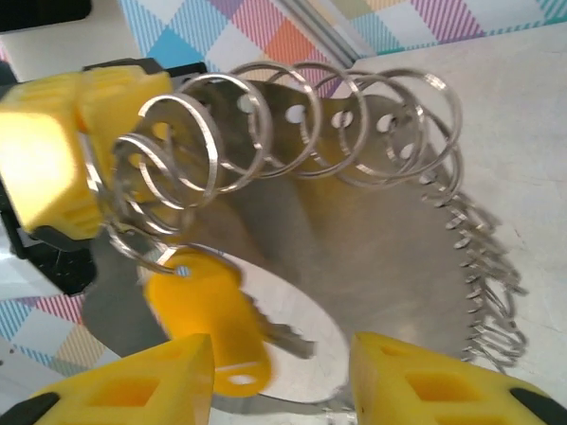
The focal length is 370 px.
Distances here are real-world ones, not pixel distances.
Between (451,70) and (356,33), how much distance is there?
11.05 inches

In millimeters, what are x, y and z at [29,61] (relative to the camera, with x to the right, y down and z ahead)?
(-99, -59, 142)

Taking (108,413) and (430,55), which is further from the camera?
(430,55)

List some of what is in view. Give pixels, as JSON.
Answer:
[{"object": "key", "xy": [203, 314]}, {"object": "keyring", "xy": [355, 239]}]

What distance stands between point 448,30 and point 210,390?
2.124 feet

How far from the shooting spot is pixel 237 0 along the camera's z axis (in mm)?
730

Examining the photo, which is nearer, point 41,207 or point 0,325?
point 41,207

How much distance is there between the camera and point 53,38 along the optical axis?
14.1 cm

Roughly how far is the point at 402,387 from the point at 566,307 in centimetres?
29.2

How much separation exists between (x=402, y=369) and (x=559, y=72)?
1.501ft

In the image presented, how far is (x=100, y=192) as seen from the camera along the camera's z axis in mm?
82

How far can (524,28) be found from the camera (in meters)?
0.491

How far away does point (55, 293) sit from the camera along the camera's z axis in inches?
10.58

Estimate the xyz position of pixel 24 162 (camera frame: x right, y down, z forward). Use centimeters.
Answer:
(-6.1, -1.2, 8.5)

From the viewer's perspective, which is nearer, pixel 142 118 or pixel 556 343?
pixel 142 118

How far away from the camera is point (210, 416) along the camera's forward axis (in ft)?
1.751

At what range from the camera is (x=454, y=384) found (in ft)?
0.230

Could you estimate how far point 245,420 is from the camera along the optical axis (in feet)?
1.561
